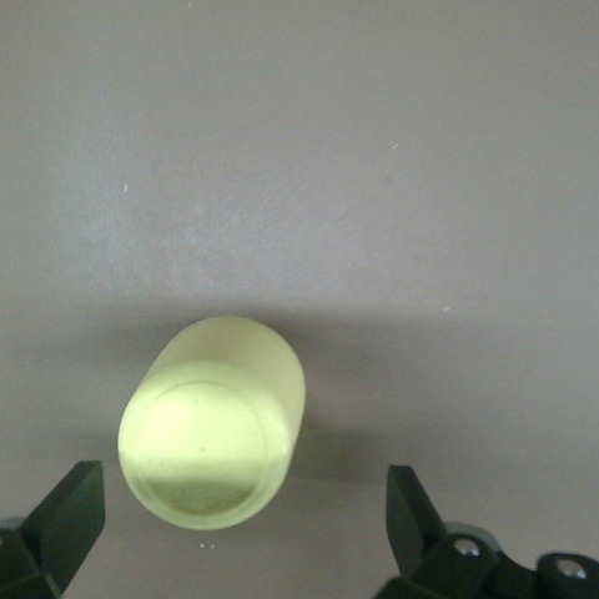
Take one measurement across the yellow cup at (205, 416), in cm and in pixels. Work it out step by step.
Real span ≈ 5.5 cm
Edges: (144, 379), (288, 468)
Span in the image = √((288 - 144)² + (468 - 379)²) = 169 px
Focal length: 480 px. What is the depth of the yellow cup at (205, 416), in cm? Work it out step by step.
Depth = focal length · real span / span in the image = 480 · 5.5 / 169 = 15.6 cm
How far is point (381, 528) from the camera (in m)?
0.239
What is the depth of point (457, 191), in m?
0.233
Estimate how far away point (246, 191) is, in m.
0.232
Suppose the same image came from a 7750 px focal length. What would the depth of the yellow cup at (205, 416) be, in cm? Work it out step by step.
Depth = focal length · real span / span in the image = 7750 · 5.5 / 169 = 252.2 cm
